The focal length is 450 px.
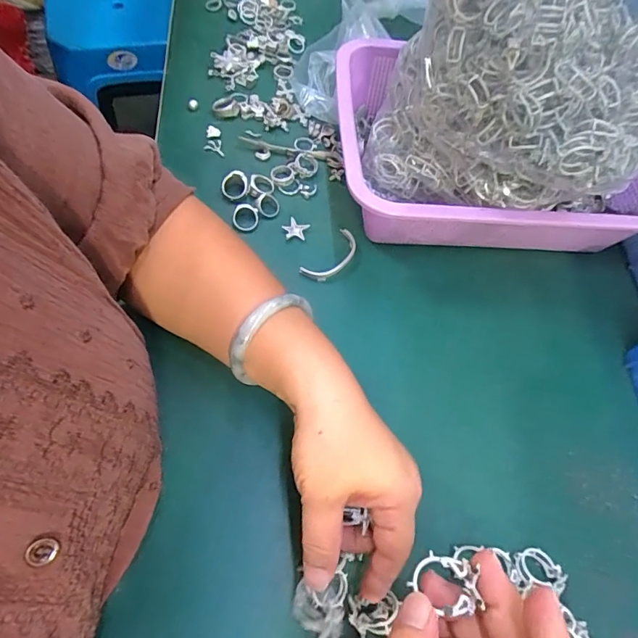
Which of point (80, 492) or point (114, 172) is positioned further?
point (114, 172)

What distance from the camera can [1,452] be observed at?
0.183 meters

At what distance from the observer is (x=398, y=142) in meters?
0.386

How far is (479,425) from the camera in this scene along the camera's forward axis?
1.147ft

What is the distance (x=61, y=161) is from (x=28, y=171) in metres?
0.020

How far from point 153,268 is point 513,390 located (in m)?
0.291

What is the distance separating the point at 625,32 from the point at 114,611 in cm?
49.0

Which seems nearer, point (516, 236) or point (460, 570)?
point (460, 570)

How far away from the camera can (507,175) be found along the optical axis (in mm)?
332

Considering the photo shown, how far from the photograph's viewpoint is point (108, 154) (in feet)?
0.856

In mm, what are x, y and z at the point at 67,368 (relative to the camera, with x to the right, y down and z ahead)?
(-117, 23, 208)

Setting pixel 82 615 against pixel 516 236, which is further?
pixel 516 236

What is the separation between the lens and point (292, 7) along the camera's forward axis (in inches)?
22.47

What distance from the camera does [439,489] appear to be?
0.329 m

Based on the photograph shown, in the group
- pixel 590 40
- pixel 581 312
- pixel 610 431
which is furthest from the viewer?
pixel 581 312

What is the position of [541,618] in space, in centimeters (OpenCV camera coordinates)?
(8.7, 11.7, 17.6)

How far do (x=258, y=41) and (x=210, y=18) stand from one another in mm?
85

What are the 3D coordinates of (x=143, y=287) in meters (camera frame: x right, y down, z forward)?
(-0.120, -0.022, 0.308)

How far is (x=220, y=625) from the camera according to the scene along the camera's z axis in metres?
0.276

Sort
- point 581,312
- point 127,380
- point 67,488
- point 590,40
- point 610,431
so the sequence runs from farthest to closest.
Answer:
point 581,312 → point 610,431 → point 590,40 → point 127,380 → point 67,488

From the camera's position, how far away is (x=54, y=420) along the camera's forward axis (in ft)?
0.658

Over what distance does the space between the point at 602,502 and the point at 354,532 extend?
20.2 cm

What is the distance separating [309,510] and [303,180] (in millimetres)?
314
